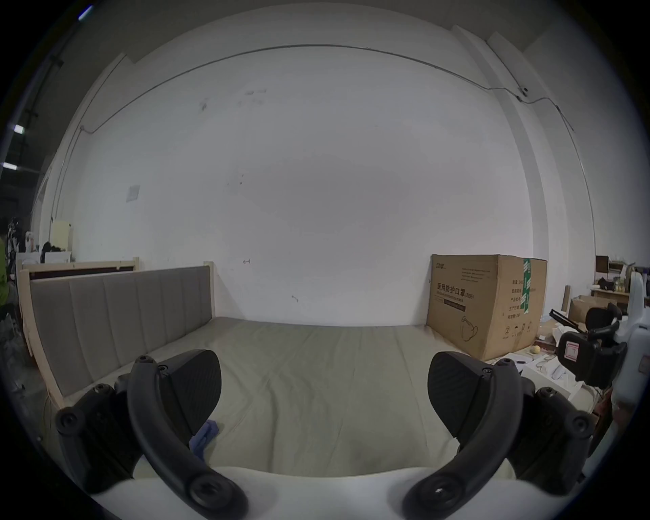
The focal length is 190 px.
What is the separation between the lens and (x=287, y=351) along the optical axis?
2.650 feet

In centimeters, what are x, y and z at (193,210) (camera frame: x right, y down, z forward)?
(-97.3, -37.3, 117.9)

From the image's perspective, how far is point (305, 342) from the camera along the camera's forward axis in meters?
0.918

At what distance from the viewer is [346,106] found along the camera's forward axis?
1.183 m

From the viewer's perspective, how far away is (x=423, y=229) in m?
1.212

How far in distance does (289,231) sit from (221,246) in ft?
1.615

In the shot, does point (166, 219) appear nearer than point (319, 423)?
No

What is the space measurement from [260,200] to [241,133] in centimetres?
61.7

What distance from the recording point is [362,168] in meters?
1.198

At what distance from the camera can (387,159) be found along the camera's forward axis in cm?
119.7

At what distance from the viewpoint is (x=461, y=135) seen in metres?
1.182

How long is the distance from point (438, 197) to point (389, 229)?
0.480 m

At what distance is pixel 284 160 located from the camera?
118.9 centimetres

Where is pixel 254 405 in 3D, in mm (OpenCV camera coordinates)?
(-204, 417, 426)

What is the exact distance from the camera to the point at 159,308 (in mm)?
651

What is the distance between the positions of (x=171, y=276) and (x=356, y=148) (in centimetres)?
138.3

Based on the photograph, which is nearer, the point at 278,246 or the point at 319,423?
the point at 319,423

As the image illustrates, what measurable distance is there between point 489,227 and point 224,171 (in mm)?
2146

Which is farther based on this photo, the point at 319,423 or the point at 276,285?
the point at 276,285

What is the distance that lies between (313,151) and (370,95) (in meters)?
0.757

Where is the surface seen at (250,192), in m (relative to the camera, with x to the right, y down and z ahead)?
(-0.508, -0.461, 1.189)
